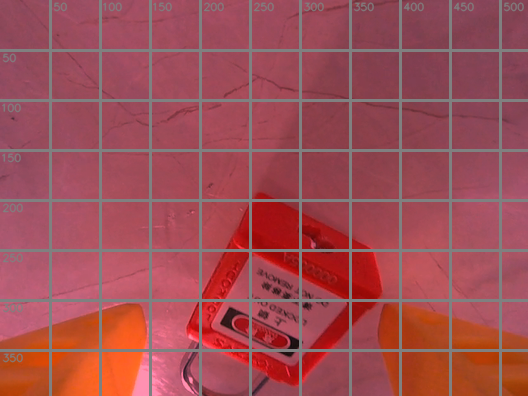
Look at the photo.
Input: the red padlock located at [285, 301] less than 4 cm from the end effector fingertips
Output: Yes.
